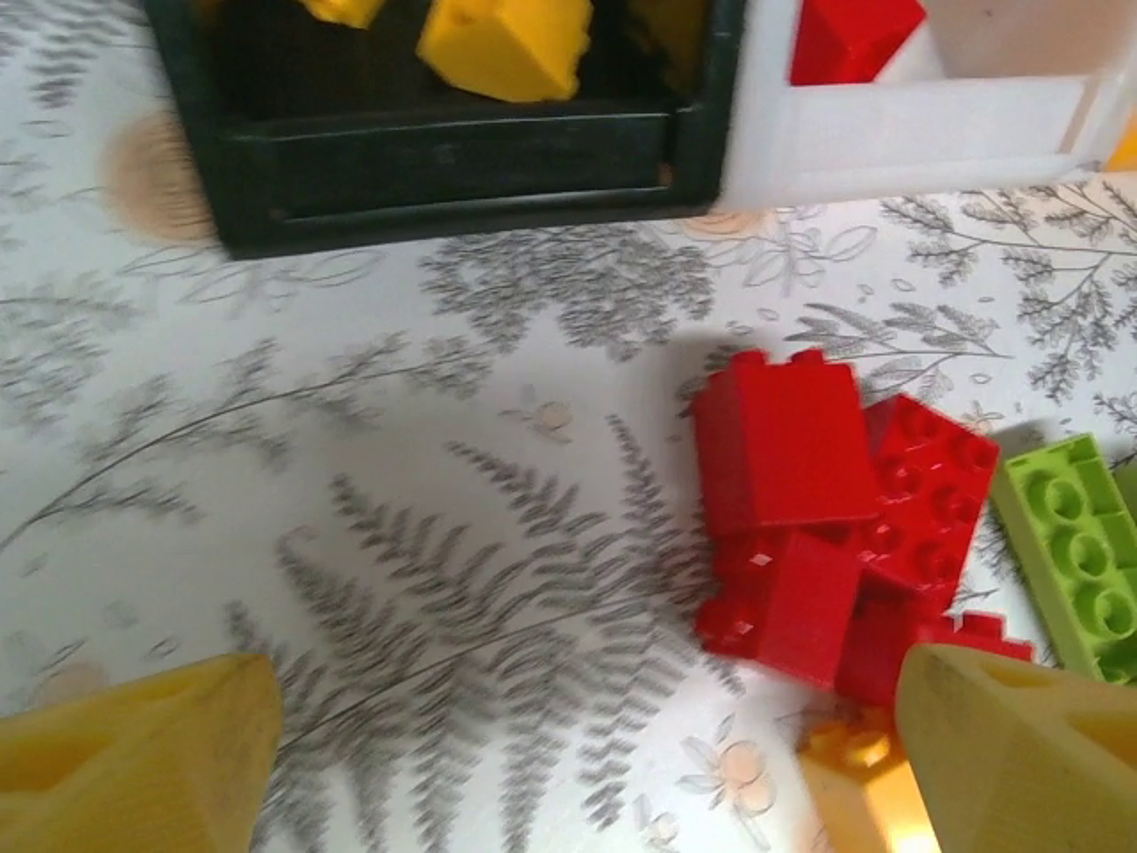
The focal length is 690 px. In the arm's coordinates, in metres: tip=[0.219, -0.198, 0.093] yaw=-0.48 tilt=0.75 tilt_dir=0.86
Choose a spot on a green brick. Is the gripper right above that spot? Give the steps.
Green brick: pixel (1073, 551)
Spot straight below the gripper: (519, 656)
Error right in the picture ~ 0.156 m
Error up in the picture ~ 0.024 m
Picture right, in the arm's axes = (cos(yaw), sin(yaw)) = (cos(-0.48), sin(-0.48)) = (0.887, -0.462)
Picture up, in the arm's axes = (-sin(yaw), cos(yaw)) = (0.462, 0.887)
Move = error right * picture right + error up * picture up = 0.156 * (0.887, -0.462) + 0.024 * (0.462, 0.887) = (0.149, -0.051) m
Target = tip + move = (0.219, -0.198) + (0.149, -0.051) = (0.368, -0.249) m
Length of the move = sqrt(0.149**2 + (-0.051)**2) = 0.157 m
Lined up (within 0.02 m)? 0.157 >= 0.02, so no
